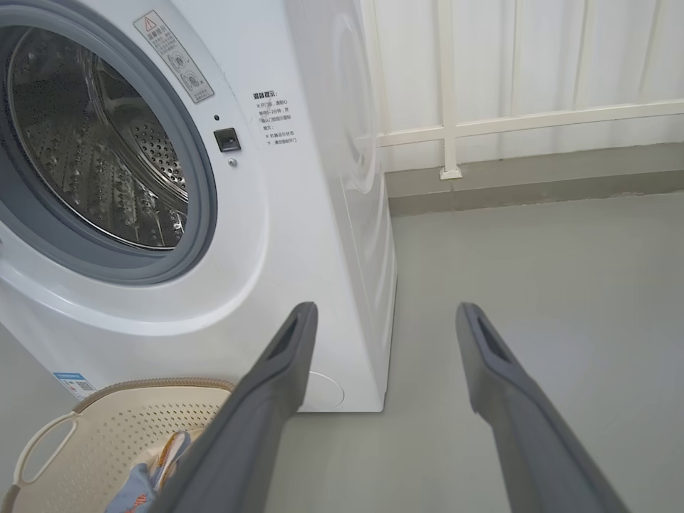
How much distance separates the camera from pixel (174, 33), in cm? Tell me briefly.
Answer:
Along the camera's viewing axis, pixel (174, 33) is 31cm out.
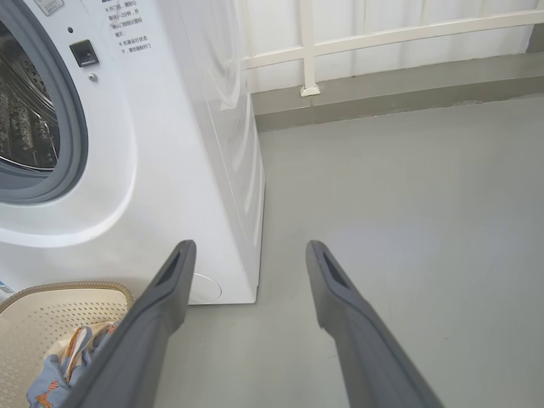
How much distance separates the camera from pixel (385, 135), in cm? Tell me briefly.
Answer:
Along the camera's viewing axis, pixel (385, 135) is 94cm out.
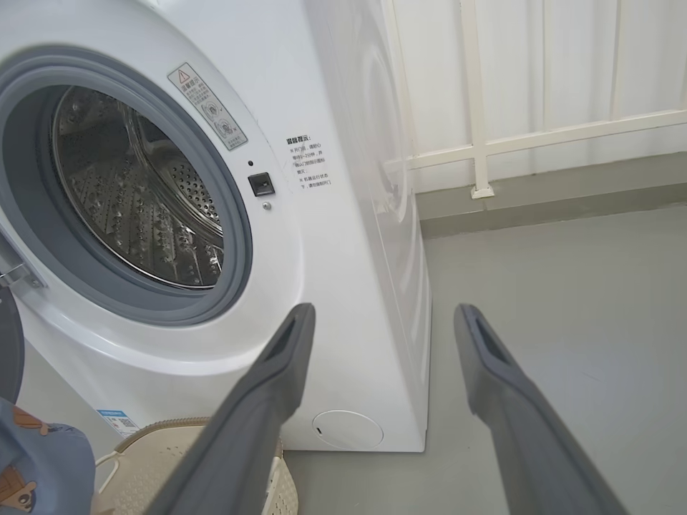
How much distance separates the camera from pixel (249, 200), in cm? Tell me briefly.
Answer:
Along the camera's viewing axis, pixel (249, 200) is 37cm out.
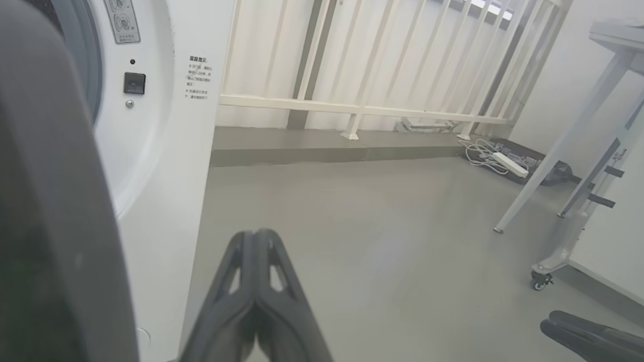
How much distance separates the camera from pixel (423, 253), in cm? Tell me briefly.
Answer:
Along the camera's viewing axis, pixel (423, 253) is 108cm out.
